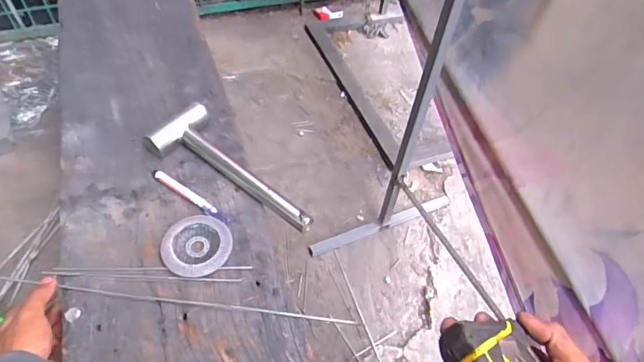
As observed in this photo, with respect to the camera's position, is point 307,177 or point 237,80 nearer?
point 307,177

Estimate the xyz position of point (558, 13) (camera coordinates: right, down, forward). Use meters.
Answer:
(0.451, -0.321, 0.829)

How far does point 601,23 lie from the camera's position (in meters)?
0.749

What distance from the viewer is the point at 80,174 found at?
0.590 m

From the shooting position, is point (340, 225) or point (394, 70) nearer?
point (340, 225)

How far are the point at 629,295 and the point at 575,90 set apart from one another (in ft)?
1.208

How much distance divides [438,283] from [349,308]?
8.34 inches

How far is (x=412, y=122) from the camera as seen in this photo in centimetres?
77.4

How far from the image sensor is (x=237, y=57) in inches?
53.87

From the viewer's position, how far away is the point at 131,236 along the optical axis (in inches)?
21.29

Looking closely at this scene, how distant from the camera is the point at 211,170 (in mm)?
614

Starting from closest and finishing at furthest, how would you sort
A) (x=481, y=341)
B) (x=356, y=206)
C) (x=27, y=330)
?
(x=481, y=341), (x=27, y=330), (x=356, y=206)

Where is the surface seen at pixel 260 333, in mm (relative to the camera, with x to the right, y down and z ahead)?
(-68, 169, 483)

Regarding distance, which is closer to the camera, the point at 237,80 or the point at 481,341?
the point at 481,341

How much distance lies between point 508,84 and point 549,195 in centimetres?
26.9

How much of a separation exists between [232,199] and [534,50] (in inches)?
27.12

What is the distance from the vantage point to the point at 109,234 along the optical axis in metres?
0.539

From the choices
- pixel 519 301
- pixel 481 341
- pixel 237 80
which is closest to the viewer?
pixel 481 341

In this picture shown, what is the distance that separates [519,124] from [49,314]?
0.854 metres

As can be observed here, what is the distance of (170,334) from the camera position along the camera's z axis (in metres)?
0.477

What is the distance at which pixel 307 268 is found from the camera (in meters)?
0.966

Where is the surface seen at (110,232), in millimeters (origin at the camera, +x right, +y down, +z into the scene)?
(-263, 64, 540)

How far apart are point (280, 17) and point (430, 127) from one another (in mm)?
677
